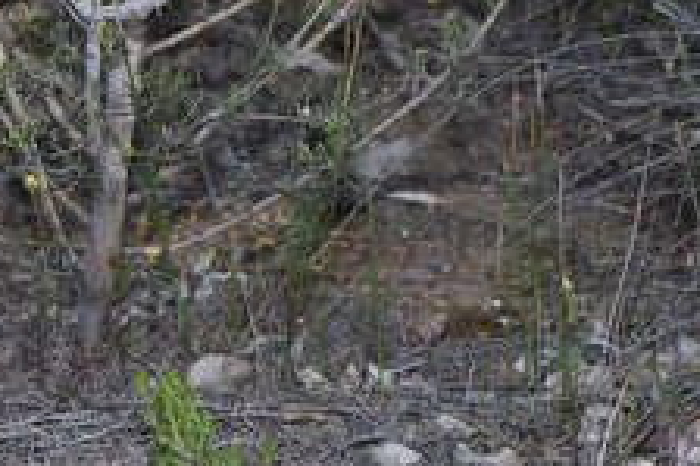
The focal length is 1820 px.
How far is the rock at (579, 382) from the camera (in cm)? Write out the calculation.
Edge pixels: (543, 386), (615, 379)
Real size ≈ 10.6 cm
Apparent size = √((615 - 543)² + (386 - 379)²) = 72 px
Depth = focal length · real size / apparent size = 1820 · 10.6 / 72 = 267.9 cm
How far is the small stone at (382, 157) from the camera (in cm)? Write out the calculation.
Edge pixels: (353, 162), (418, 150)
Real size ≈ 12.6 cm
Apparent size = √((418 - 353)² + (162 - 150)²) = 66 px
Depth = focal length · real size / apparent size = 1820 · 12.6 / 66 = 347.5 cm
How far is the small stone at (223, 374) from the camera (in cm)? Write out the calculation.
Edge pixels: (186, 373), (253, 373)
Real size ≈ 10.2 cm
Apparent size = 253 - 186 = 67 px
Depth = focal length · real size / apparent size = 1820 · 10.2 / 67 = 277.1 cm
